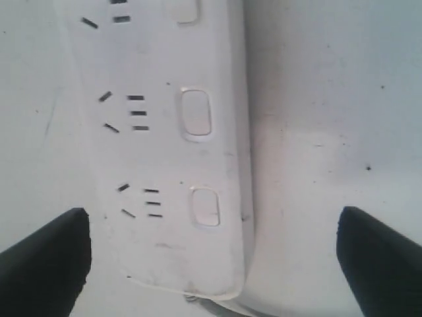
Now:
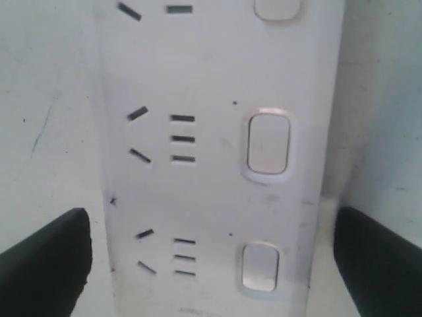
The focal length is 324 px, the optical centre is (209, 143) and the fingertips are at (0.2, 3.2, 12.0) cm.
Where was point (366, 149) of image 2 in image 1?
[287, 116]
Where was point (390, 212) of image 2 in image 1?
[312, 164]
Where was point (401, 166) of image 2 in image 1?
[315, 127]
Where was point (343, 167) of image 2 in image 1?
[274, 131]
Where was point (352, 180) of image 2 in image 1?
[282, 141]
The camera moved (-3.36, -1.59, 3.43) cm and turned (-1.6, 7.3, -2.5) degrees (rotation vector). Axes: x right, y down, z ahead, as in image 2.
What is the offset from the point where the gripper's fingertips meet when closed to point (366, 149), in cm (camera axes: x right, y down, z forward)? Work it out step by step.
In image 1: (287, 116)
Lens distortion: small
With the camera's turn undone = (287, 116) rotated by (1.6, -7.3, 2.5) degrees = (246, 110)
Disparity in x = 246 - 366 = -120 px
Pixels from centre = 246 - 209 = 37 px
Depth = (focal length · move right - pixels from centre · move ahead) / disparity = (324 · (-3.36) - 37 · 3.43) / (-120) = (-1088.64 - 126.91) / (-120) = -1215.55 / (-120) = 10.1 cm
Right of the camera = (x - centre x) · depth / focal length = (366 - 209) · 10.1 / 324 = 4.9 cm
Down from the camera = (y - centre y) · depth / focal length = (149 - 143) · 10.1 / 324 = 0.2 cm
From the fingertips = (right, down, depth) - fingertips = (4.9, 0.2, 10.1) - (0.2, 3.2, 12.0) = (4.7, -3.0, -1.9) cm
Between the fingers? no
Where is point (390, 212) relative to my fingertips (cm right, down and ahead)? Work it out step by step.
In image 1: (312, 164)
Lens distortion: small
With the camera's turn undone = (312, 164) rotated by (1.6, -7.3, 2.5) degrees = (267, 158)
Disparity in x = 267 - 390 = -123 px
Pixels from centre = 267 - 209 = 58 px
Depth = (focal length · move right - pixels from centre · move ahead) / disparity = (324 · (-3.36) - 58 · 3.43) / (-123) = (-1088.64 - 198.94) / (-123) = -1287.58 / (-123) = 10.5 cm
Right of the camera = (x - centre x) · depth / focal length = (390 - 209) · 10.5 / 324 = 5.9 cm
Down from the camera = (y - centre y) · depth / focal length = (212 - 143) · 10.5 / 324 = 2.2 cm
From the fingertips = (right, down, depth) - fingertips = (5.9, 2.2, 10.5) - (0.2, 3.2, 12.0) = (5.7, -1.0, -1.5) cm
Between the fingers? no
